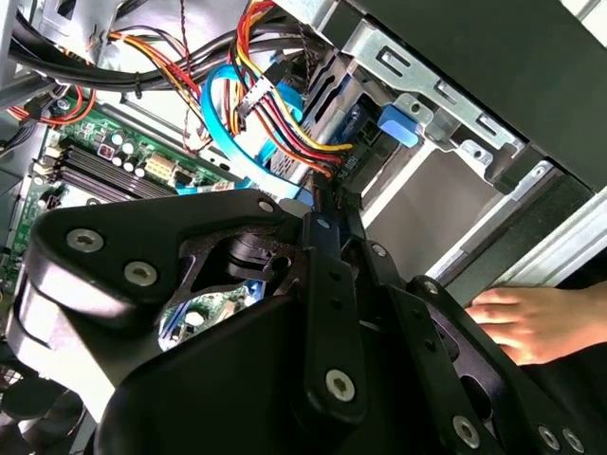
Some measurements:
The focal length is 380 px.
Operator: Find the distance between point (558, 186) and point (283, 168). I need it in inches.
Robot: approximately 5.1 inches
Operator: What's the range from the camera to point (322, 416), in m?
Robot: approximately 0.059 meters
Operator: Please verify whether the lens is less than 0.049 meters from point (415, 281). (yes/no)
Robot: no
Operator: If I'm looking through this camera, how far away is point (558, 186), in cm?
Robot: approximately 15.4 centimeters
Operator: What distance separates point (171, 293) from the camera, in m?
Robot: approximately 0.071 meters
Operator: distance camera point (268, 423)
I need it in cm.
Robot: approximately 6.1 centimeters
